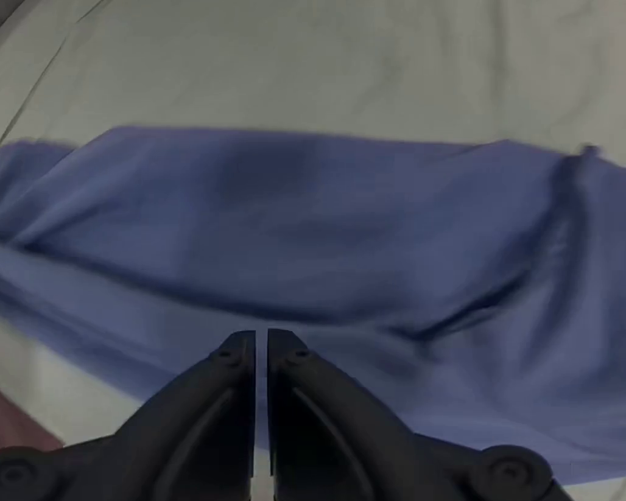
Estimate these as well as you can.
As the crow flies, the surface at (31, 177) to the surface at (321, 376) is 269 millimetres.
Between the surface at (321, 376) and the surface at (515, 86), the more distant from the lens is the surface at (515, 86).
In this image, the depth of the surface at (361, 175) is roughly 183 millimetres.
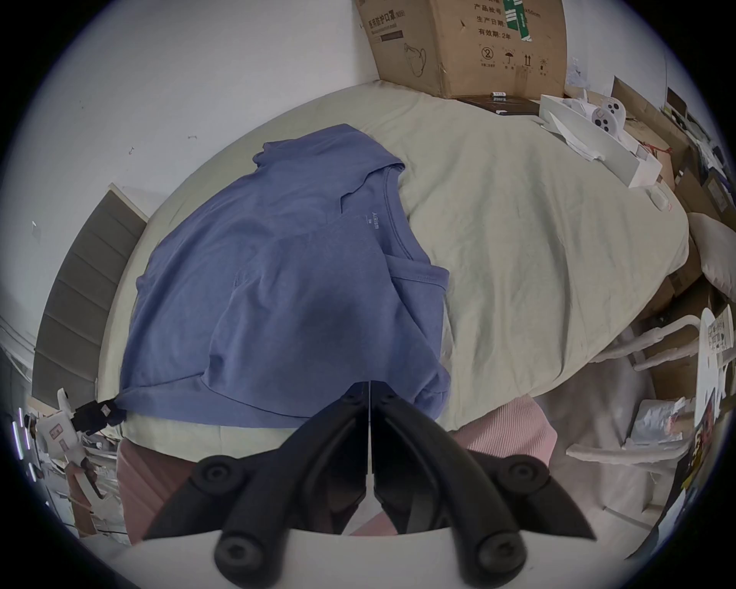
As the crow flies, the surface at (331, 181) to the surface at (474, 157) is 208 millimetres.
Between the surface at (331, 181) and the surface at (250, 178), the more distant from the lens is the surface at (250, 178).
In this image, the depth of the surface at (474, 157) is roughly 243 millimetres.
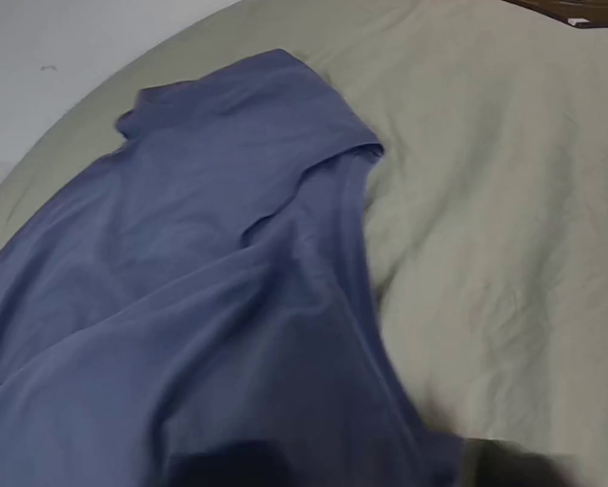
As the crow flies, the surface at (482, 312) to the surface at (355, 90) is 215 millimetres.
Between the surface at (318, 471) and the surface at (301, 44), the more distant from the lens is the surface at (301, 44).
In this image, the depth of the surface at (585, 266) is roughly 126 millimetres.
